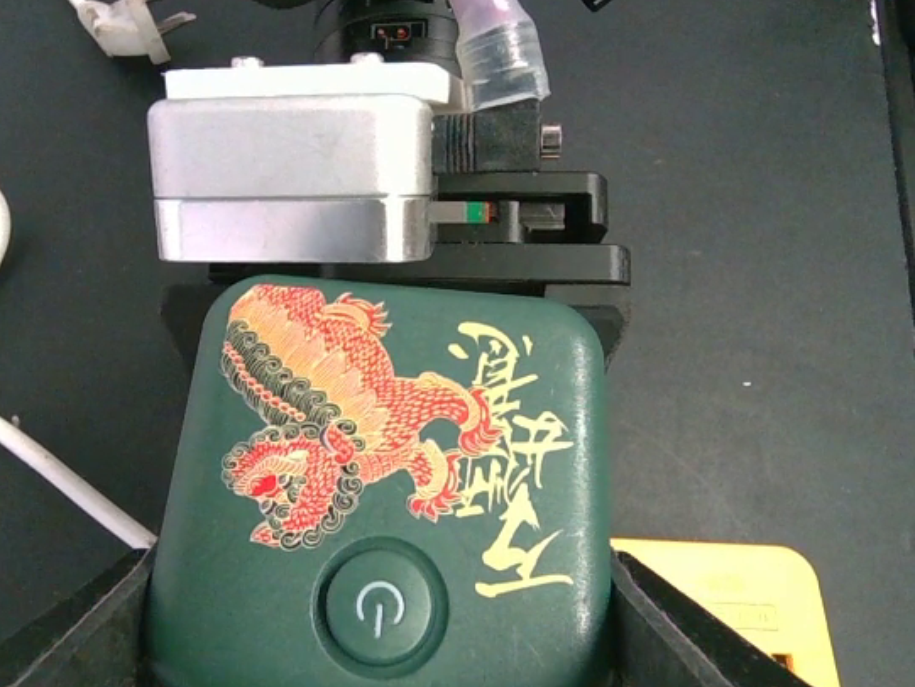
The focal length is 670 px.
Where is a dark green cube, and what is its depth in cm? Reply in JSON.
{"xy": [383, 544], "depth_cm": 8.1}
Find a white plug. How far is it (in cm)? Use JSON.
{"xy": [124, 27], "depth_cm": 29.8}
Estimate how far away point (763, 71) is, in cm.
31.0
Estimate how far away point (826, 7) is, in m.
0.324
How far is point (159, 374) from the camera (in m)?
0.262
